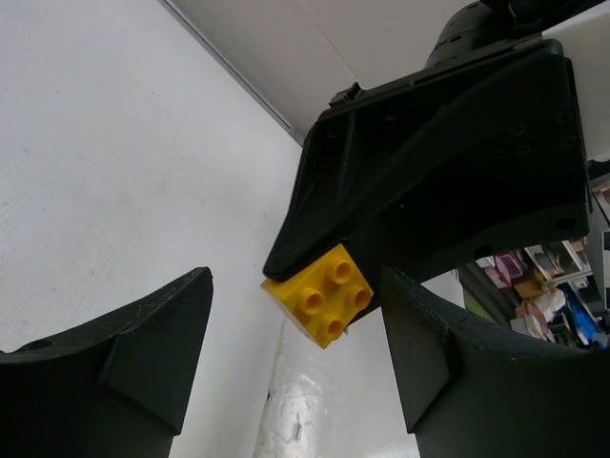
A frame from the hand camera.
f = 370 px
What's the straight-line gap from fingertip to the yellow lego?
1) 3.4 cm
2) 1.7 cm
Answer: 2
